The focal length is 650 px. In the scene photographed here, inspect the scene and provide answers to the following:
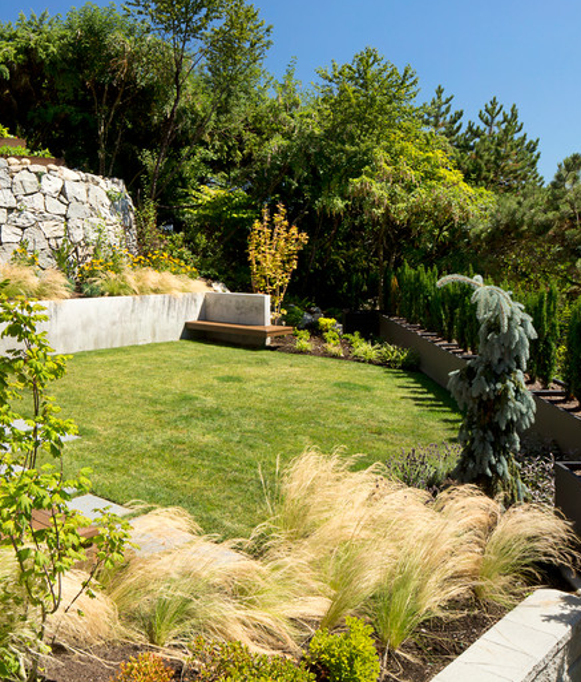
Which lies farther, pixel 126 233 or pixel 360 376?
pixel 126 233

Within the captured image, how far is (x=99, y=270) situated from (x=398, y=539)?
7.65m

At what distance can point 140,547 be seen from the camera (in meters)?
2.91

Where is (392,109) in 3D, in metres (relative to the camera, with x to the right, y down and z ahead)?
(2.05, -4.69, 13.00)

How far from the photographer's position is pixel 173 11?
1364cm

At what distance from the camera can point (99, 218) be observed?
38.3 feet

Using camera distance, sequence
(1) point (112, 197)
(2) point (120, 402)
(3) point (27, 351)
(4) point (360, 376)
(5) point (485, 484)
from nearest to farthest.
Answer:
(3) point (27, 351) < (5) point (485, 484) < (2) point (120, 402) < (4) point (360, 376) < (1) point (112, 197)

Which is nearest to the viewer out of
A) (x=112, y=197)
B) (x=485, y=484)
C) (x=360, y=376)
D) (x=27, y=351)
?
(x=27, y=351)

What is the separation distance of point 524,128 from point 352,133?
9.25 m

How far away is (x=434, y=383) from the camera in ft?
27.8

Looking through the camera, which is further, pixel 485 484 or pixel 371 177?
pixel 371 177

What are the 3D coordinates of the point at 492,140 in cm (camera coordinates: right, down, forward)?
(593, -603, 1970)

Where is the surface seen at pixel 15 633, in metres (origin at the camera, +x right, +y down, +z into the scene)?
(-0.88, 0.92, 2.09)

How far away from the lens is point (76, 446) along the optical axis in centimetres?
466

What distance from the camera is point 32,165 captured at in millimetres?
10453

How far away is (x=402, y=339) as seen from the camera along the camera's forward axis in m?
10.5

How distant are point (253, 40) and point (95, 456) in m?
12.9

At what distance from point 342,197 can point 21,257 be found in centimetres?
651

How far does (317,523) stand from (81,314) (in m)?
6.08

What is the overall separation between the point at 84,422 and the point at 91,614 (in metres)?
3.09

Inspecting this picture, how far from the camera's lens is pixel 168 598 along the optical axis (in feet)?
8.40

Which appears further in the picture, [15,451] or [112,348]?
[112,348]

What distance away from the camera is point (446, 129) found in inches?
834
